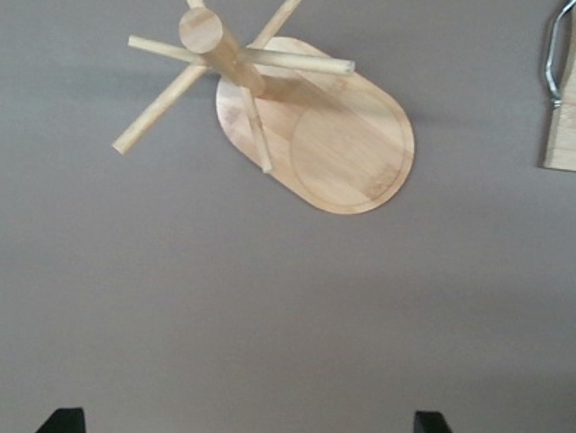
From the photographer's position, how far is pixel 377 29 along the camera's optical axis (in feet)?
1.89

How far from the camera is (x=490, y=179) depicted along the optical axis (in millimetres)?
588

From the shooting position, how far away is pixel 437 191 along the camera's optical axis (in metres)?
0.59

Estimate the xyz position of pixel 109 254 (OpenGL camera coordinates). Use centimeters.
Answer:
(-19.8, -4.2, -61.4)

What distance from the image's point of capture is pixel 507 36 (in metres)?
0.57

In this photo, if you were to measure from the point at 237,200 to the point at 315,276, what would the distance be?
0.12m

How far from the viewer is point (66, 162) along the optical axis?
603mm

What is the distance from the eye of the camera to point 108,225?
2.000ft

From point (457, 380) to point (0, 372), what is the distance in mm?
525

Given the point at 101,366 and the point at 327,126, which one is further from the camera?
the point at 101,366

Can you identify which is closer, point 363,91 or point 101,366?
point 363,91

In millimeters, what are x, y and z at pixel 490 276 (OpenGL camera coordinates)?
(220, -65, -601)

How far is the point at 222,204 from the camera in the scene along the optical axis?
603mm

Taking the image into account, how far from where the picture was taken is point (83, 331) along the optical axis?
2.052ft

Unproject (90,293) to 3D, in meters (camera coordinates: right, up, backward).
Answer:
(-0.222, -0.086, -0.620)

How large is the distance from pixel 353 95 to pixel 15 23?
36.5 cm

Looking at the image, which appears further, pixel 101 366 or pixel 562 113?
pixel 101 366

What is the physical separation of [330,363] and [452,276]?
0.543ft

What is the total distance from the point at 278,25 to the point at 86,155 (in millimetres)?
282

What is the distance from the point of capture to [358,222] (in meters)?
0.60

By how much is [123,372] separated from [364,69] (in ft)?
1.40
